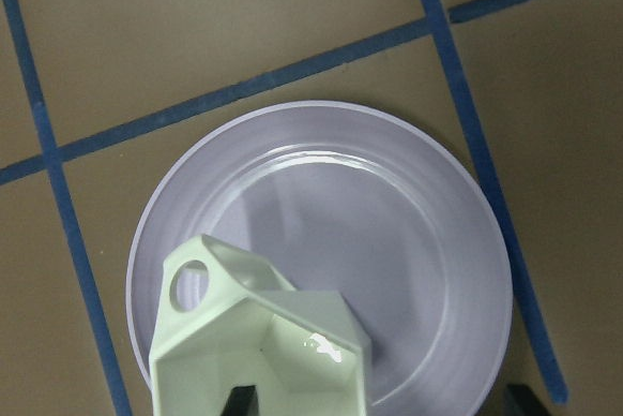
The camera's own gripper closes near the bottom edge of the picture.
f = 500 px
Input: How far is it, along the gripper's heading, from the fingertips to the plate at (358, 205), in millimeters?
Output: 141 mm
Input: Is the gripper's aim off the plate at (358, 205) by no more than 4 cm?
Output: no
